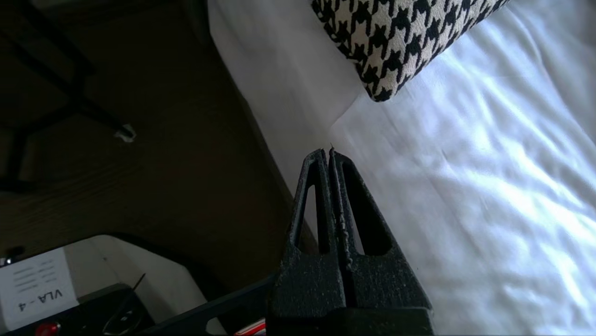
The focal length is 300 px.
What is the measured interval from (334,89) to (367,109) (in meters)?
0.039

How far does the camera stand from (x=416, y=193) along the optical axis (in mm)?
298

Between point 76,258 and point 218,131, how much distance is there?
425mm

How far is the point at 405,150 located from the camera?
297 mm

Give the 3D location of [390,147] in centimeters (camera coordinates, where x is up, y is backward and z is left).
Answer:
(2.0, -29.7, -9.1)

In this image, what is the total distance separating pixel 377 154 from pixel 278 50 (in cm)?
15.2

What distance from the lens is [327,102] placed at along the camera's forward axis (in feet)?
1.005

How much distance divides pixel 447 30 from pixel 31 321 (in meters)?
0.756

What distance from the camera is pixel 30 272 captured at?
542 mm

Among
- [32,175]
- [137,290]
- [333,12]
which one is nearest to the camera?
[333,12]

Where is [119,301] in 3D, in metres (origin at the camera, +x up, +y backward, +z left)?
(-0.243, -0.548, 0.325)

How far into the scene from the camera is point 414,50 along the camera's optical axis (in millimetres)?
227

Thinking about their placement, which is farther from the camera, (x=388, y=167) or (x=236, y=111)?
(x=236, y=111)

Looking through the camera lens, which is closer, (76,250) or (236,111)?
(76,250)

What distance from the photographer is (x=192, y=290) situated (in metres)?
0.569

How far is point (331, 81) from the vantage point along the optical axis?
30.3 centimetres

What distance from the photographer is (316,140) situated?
0.338 metres
